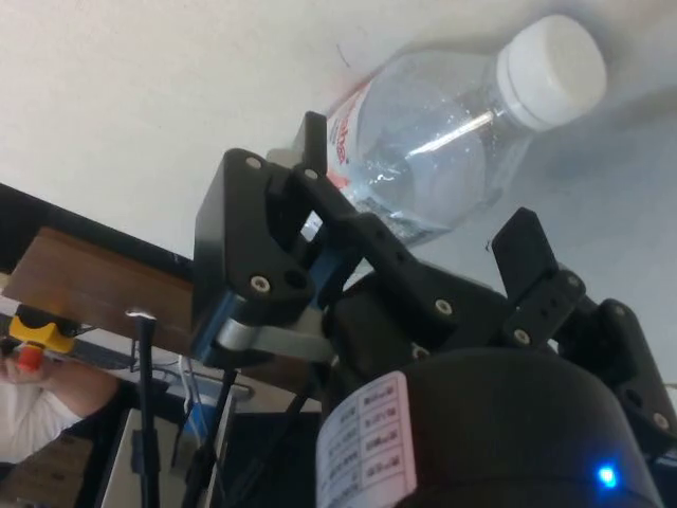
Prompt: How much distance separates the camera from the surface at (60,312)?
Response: 994 mm

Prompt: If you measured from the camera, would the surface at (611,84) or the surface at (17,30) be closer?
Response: The surface at (611,84)

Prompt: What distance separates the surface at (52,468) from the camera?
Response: 3023 mm

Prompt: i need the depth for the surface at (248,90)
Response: 299 mm

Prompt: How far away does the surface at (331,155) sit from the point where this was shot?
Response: 257 mm

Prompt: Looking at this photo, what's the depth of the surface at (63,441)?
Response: 3069 mm

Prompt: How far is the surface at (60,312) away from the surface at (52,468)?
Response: 2391 mm

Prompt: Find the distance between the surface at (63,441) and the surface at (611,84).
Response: 3282 mm

